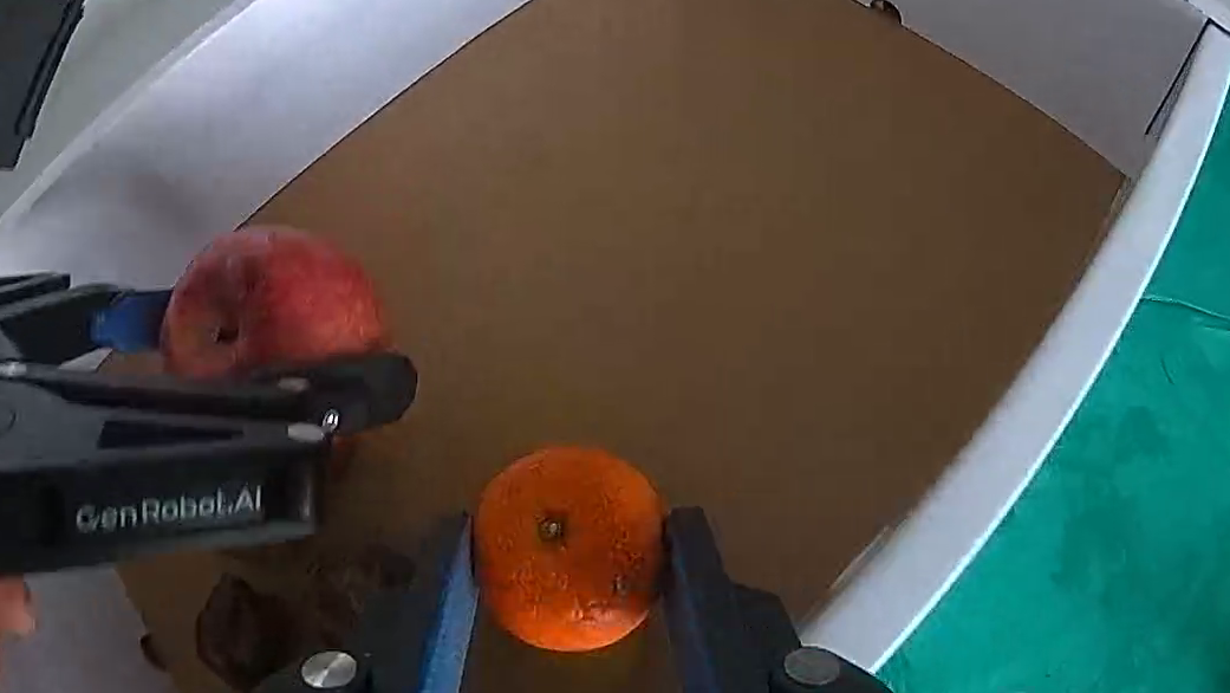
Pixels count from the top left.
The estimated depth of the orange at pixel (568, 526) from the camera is 11.1cm.
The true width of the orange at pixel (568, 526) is 3.0cm.
